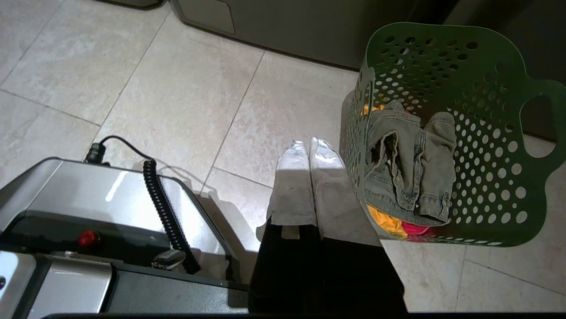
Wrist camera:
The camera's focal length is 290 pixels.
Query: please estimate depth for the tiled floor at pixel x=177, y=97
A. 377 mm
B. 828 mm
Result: B
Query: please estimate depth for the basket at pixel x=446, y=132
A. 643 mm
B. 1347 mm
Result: A
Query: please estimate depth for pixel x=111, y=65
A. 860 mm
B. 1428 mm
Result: A
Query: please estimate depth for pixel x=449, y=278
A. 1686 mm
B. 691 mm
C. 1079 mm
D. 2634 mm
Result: B
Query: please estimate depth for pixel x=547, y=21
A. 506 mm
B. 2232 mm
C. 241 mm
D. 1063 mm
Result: A
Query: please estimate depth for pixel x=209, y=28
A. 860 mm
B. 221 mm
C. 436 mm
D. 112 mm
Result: A
